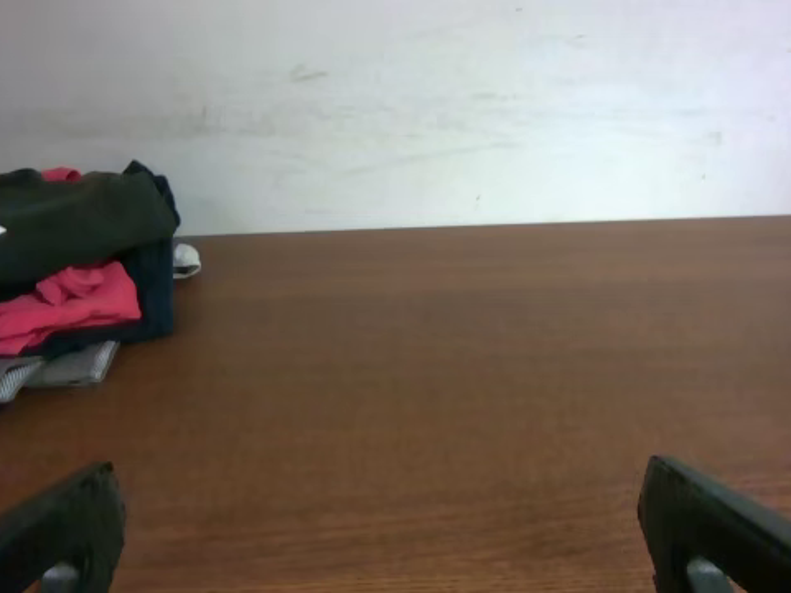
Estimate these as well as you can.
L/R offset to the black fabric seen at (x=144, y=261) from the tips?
203 mm to the left

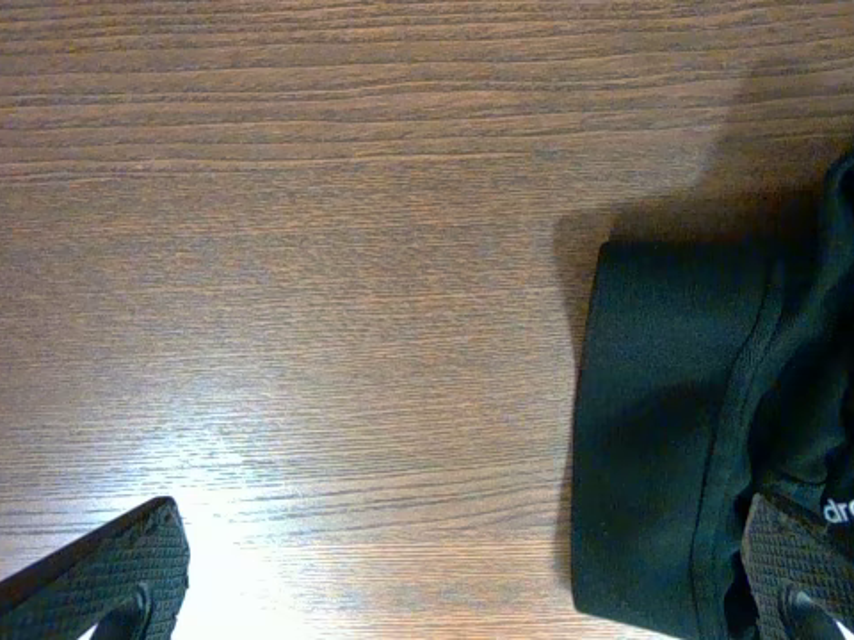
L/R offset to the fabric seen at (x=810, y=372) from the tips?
130 mm to the right

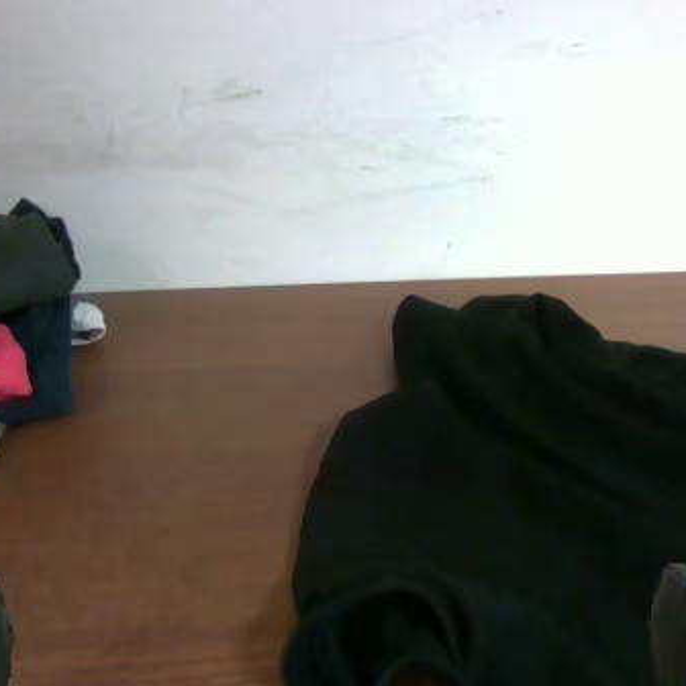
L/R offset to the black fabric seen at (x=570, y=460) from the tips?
135 mm to the right

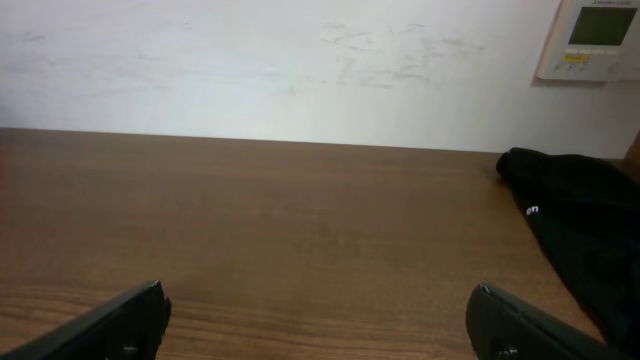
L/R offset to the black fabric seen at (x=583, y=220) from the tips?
323 mm to the right

